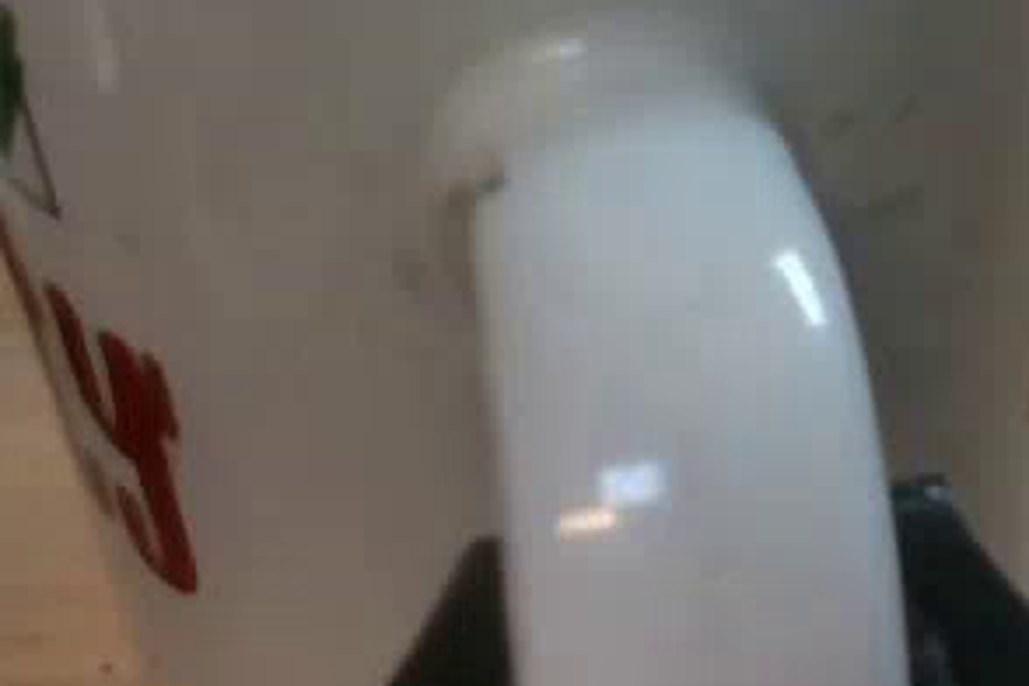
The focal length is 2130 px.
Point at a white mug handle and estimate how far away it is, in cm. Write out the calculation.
Position in the image: (701, 579)
Edges: (505, 547), (882, 492)
Size in the image = √((882 - 505)² + (547 - 492)²) = 381 px
True size ≈ 1.6 cm
Distance = focal length × true size / size in the image = 2130 × 1.6 / 381 = 8.9 cm
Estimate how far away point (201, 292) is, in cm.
12.4
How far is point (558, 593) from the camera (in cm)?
8.4
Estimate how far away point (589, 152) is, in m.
0.099
